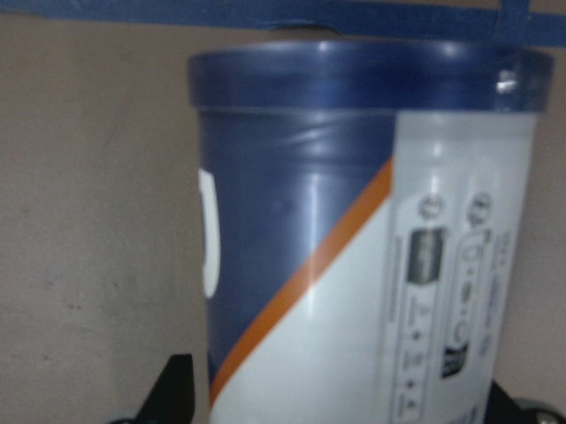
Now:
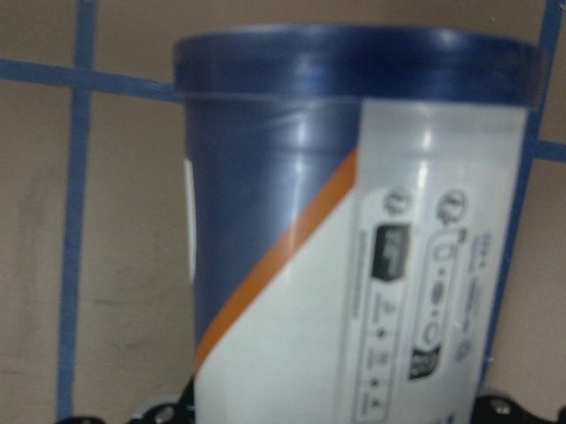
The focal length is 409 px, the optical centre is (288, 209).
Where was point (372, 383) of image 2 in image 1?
moved
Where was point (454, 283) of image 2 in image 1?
moved
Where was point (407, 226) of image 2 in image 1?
moved
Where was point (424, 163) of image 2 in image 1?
moved
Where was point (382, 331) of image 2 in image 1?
moved
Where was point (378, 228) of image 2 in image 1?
moved
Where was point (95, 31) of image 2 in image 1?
out of view
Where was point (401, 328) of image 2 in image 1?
moved
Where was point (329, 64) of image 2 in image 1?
moved
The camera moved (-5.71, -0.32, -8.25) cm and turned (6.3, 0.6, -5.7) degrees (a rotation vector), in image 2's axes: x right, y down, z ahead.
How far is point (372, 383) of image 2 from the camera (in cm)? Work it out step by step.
In image 1: it moved, so can't triangulate
Depth: about 9.3 cm
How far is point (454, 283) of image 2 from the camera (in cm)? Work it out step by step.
In image 1: it moved, so can't triangulate
Depth: about 10.2 cm
